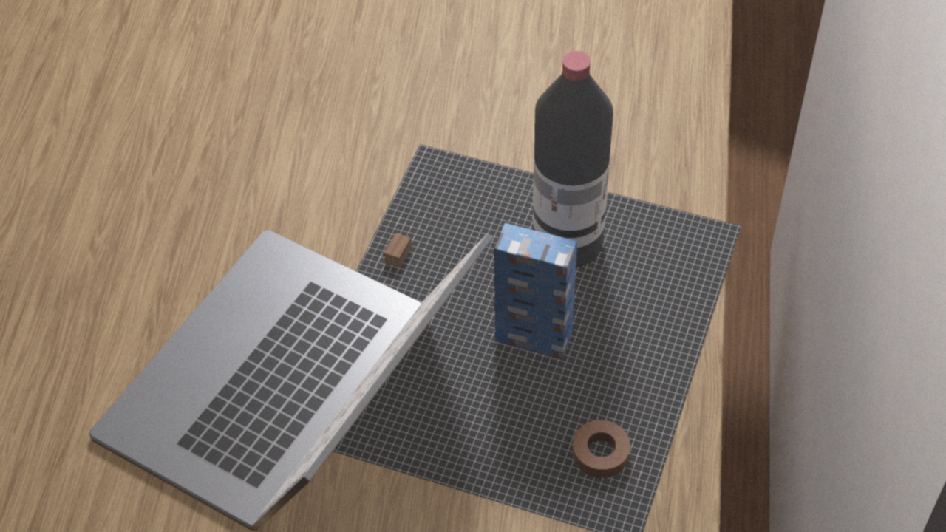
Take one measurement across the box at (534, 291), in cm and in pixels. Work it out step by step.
True size ≈ 9.0 cm
Endpoints: (494, 289), (573, 293)
Apparent size = √((573 - 494)² + (293 - 289)²) = 79 px
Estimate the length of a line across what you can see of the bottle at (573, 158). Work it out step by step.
True size ≈ 8.6 cm
Endpoints: (533, 155), (609, 161)
Apparent size = √((609 - 533)² + (161 - 155)²) = 76 px
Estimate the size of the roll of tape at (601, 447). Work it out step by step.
True size ≈ 6.6 cm
Endpoints: (601, 420), (601, 477)
Apparent size = 477 - 420 = 57 px
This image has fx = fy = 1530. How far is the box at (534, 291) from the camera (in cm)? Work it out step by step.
Depth = focal length · true size / apparent size = 1530 · 9.0 / 79 = 174.3 cm
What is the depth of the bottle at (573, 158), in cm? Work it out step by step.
Depth = focal length · true size / apparent size = 1530 · 8.6 / 76 = 173.1 cm
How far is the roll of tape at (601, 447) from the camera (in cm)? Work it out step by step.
Depth = focal length · true size / apparent size = 1530 · 6.6 / 57 = 177.2 cm
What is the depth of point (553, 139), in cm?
169.9
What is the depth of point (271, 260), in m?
1.87
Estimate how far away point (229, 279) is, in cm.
185.8
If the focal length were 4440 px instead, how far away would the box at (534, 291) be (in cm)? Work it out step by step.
Depth = focal length · true size / apparent size = 4440 · 9.0 / 79 = 505.8 cm
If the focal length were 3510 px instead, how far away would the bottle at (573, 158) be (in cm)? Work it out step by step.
Depth = focal length · true size / apparent size = 3510 · 8.6 / 76 = 397.2 cm
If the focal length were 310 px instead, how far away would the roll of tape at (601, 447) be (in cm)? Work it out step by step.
Depth = focal length · true size / apparent size = 310 · 6.6 / 57 = 35.9 cm
